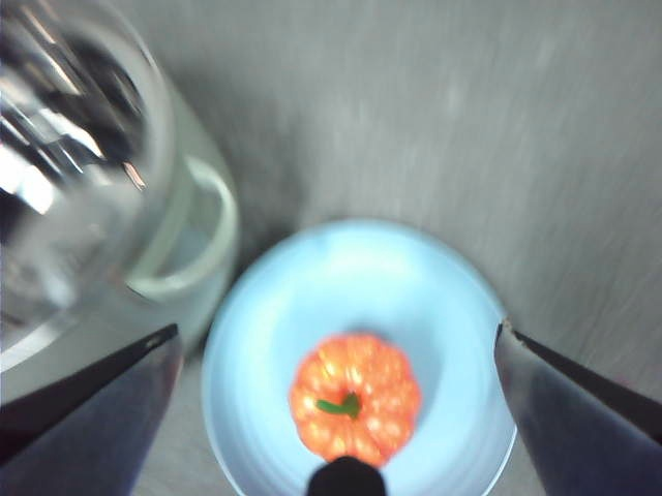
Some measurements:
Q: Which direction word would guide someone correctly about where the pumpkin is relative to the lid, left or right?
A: Right
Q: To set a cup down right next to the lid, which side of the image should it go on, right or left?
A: Left
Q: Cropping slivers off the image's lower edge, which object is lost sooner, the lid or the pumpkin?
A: The pumpkin
